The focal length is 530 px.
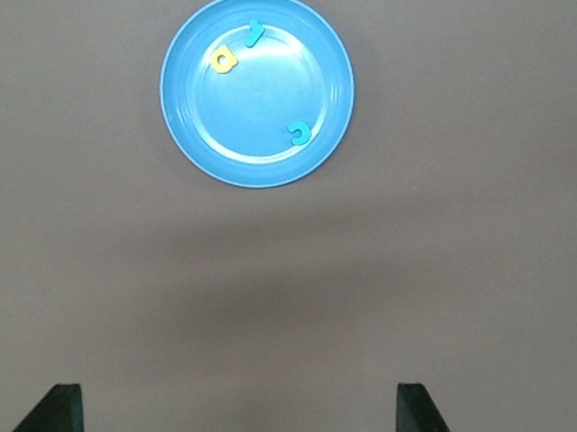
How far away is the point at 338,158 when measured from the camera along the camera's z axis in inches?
22.70

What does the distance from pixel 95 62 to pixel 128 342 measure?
0.316 metres

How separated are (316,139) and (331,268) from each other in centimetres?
14.7

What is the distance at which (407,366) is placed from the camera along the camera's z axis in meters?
0.633

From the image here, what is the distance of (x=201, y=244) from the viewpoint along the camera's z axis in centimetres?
59.3

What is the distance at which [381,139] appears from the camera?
0.573 m

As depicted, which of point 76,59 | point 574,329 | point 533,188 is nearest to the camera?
point 76,59

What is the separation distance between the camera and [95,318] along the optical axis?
60.9cm

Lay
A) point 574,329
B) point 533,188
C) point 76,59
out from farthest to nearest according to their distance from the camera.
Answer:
point 574,329 > point 533,188 > point 76,59

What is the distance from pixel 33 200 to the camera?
1.892 ft

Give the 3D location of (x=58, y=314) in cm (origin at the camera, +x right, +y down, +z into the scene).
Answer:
(-26.4, 11.3, 60.7)

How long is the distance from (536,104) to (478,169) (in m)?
0.091

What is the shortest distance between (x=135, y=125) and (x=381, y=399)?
0.425 metres

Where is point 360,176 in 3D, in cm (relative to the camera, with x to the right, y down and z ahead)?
(7.8, -4.4, 58.2)

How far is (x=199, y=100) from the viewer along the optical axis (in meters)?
0.553

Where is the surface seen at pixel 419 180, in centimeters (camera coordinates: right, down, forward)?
(14.3, -3.9, 58.5)

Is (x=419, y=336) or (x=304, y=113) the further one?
(x=419, y=336)

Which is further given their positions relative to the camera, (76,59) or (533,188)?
(533,188)

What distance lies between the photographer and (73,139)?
1.847 feet

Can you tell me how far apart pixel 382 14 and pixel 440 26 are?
0.203 feet

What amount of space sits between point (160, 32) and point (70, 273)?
0.936ft

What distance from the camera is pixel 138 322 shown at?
612mm

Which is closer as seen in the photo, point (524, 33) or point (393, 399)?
point (524, 33)
